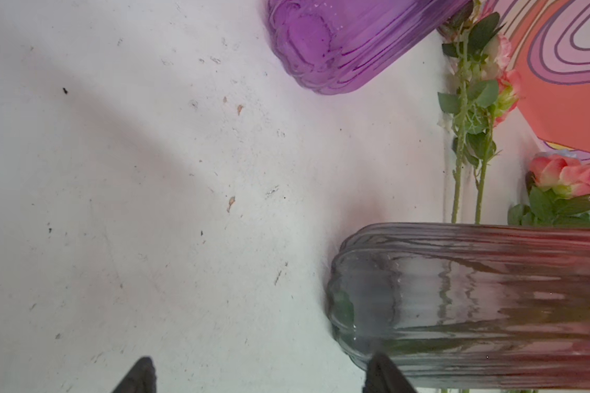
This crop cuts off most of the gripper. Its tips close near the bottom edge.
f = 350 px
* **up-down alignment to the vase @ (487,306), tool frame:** Down: 2 in
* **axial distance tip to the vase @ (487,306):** 3 in
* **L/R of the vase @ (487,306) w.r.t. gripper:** Right
